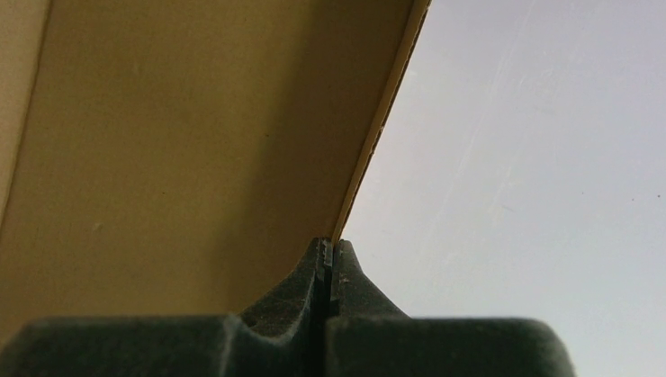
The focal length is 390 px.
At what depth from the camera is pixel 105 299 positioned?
0.577ft

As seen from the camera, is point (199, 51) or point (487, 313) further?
point (487, 313)

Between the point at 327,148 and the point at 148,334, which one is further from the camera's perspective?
the point at 327,148

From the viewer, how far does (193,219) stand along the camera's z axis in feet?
0.567

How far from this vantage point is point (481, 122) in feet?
1.803

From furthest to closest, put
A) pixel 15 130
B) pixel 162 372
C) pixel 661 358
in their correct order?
pixel 661 358 → pixel 15 130 → pixel 162 372

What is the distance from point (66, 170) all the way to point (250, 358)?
165 millimetres

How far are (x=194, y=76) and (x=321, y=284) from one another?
114 millimetres

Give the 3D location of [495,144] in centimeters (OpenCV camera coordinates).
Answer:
(23.3, -6.3, 55.1)

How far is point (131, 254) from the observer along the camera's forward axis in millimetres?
174

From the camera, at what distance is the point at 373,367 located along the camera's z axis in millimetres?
30

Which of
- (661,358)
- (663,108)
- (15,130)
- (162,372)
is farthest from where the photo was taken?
(661,358)

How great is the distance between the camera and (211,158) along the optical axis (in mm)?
171

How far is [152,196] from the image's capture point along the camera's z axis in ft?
0.563

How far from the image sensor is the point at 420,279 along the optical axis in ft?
2.051

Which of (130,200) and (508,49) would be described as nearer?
(130,200)

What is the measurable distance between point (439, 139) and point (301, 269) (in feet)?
1.646

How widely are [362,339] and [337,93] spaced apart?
148mm

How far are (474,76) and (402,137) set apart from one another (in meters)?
0.131

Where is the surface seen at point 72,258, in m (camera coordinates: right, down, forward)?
(-0.113, 0.030, 0.172)

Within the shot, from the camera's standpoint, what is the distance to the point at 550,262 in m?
0.553

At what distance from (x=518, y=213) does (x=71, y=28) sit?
0.556 meters

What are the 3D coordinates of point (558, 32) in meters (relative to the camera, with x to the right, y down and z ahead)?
(0.296, -0.204, 0.500)
